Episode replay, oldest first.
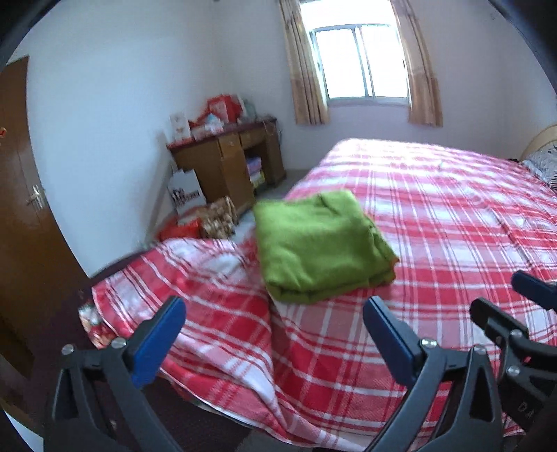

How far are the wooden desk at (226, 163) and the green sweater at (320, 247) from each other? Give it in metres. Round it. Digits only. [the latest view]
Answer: 1.5
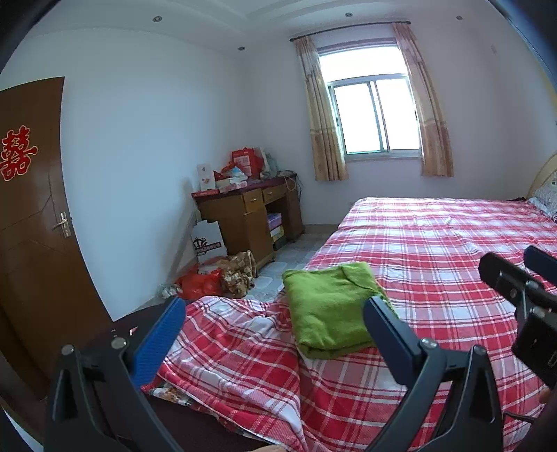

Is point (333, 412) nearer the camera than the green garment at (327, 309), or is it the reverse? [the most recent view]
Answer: point (333, 412)
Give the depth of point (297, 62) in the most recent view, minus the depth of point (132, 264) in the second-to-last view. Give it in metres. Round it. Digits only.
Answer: 1.6
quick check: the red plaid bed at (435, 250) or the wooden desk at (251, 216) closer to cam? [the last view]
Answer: red plaid bed
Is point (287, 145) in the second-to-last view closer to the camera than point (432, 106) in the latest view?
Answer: nope
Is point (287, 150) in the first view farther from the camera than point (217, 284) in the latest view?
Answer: yep
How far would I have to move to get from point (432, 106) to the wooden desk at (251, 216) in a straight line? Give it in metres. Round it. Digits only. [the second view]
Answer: 2.2
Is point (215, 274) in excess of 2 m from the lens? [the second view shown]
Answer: nope
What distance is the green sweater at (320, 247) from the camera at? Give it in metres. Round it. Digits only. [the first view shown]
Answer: 0.3
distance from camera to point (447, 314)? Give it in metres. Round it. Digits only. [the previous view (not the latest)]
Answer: 0.2
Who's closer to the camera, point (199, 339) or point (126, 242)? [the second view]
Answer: point (199, 339)
